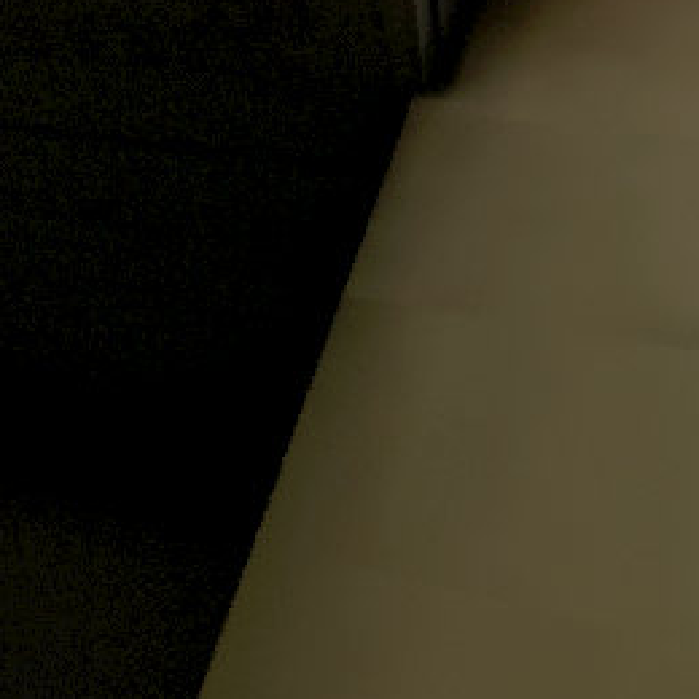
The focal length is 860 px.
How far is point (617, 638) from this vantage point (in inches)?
21.8

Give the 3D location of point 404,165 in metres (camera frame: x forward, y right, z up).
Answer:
(0.82, 0.05, 0.17)

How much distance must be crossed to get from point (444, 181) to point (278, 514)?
0.35 meters

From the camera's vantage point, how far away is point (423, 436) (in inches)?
26.0

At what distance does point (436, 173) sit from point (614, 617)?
16.9 inches

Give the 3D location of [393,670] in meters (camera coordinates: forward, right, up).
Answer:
(0.57, 0.03, -0.22)

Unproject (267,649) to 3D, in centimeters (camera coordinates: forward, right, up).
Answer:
(59, -6, -21)

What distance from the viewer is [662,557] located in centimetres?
58

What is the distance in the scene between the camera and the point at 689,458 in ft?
2.01

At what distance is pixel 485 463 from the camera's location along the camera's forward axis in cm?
64

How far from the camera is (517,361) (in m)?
0.68

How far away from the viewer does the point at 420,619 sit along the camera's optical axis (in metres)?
0.58

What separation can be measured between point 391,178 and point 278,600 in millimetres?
402

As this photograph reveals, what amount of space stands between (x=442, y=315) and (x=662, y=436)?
7.9 inches

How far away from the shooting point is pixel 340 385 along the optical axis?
2.29 ft

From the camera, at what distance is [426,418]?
0.67 metres
